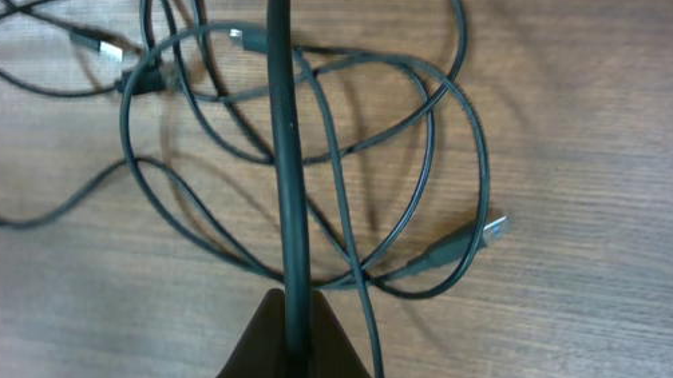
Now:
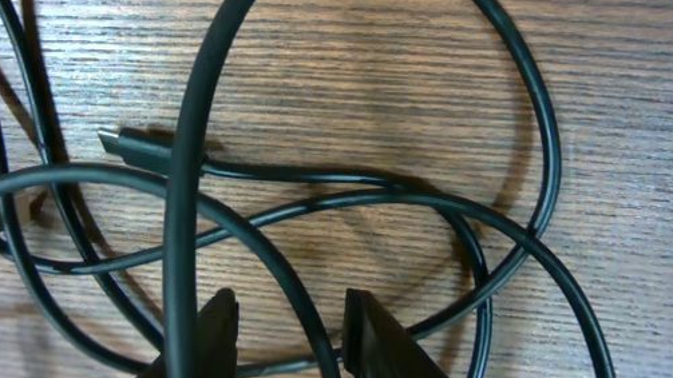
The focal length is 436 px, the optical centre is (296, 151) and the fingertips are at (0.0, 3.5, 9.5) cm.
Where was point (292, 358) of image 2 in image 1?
[326, 154]
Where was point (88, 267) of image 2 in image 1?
[222, 97]
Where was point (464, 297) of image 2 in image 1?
[418, 108]
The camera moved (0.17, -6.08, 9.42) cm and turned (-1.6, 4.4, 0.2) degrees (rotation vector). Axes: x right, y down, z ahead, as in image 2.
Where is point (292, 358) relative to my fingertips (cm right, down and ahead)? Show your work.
Match in image 1: (326, 154)
Lens distortion: small
Corrected for the turn = (326, 154) rotated by (1.6, -4.4, -0.2) degrees = (292, 142)
Disparity in y = 142 − 358 = -216 px
Pixels from centre = 142 − 151 = -9 px
Depth = (focal length × move down − pixels from centre × move ahead) ÷ disparity = (436 × (-6.08) − (-9) × 9.42) ÷ (-216) = (-2650.88 − (-84.78)) ÷ (-216) = -2566.1 ÷ (-216) = 11.9 cm
Right of the camera = (x − centre x) × depth ÷ focal length = (292 − 296) × 11.9 ÷ 436 = -0.1 cm
Down from the camera = (y − centre y) × depth ÷ focal length = (358 − 151) × 11.9 ÷ 436 = 5.6 cm
From the fingertips = (right, down, depth) − fingertips = (-0.1, 5.6, 11.9) − (0.0, 3.5, 9.5) = (-0.1, 2.1, 2.4) cm
Would closing now pinch that exact spot? no
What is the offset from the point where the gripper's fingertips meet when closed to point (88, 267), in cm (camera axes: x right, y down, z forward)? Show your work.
Match in image 1: (222, 97)
Lens distortion: small
Corrected for the turn = (222, 97) rotated by (1.6, -4.4, -0.2) degrees = (186, 84)
Disparity in y = 84 − 267 = -183 px
Pixels from centre = 84 − 151 = -67 px
Depth = (focal length × move down − pixels from centre × move ahead) ÷ disparity = (436 × (-6.08) − (-67) × 9.42) ÷ (-183) = (-2650.88 − (-631.14)) ÷ (-183) = -2019.74 ÷ (-183) = 11.0 cm
Right of the camera = (x − centre x) × depth ÷ focal length = (88 − 296) × 11.0 ÷ 436 = -5.2 cm
Down from the camera = (y − centre y) × depth ÷ focal length = (267 − 151) × 11.0 ÷ 436 = 2.9 cm
From the fingertips = (right, down, depth) − fingertips = (-5.2, 2.9, 11.0) − (0.0, 3.5, 9.5) = (-5.2, -0.6, 1.5) cm
Would closing now pinch that exact spot? no
